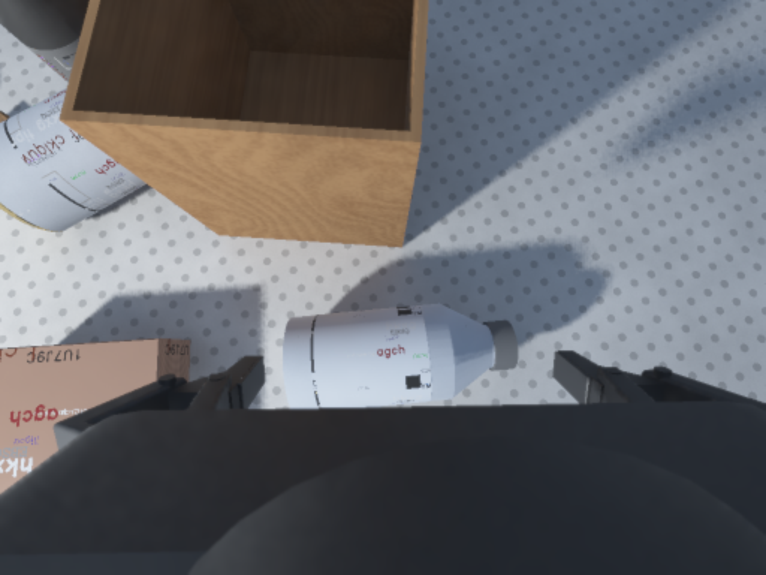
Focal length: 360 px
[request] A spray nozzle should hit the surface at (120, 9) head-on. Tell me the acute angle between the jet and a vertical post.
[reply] About 90 degrees.
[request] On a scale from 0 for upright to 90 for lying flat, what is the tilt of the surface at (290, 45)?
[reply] About 2 degrees.
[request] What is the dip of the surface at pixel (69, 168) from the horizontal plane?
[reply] About 50 degrees.
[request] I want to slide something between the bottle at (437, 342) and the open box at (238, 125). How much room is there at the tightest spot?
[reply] About 4.7 cm.
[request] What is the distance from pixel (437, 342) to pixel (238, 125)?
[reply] About 13.6 cm.
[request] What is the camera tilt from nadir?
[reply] About 11 degrees.
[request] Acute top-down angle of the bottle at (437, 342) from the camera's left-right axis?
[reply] About 5 degrees.
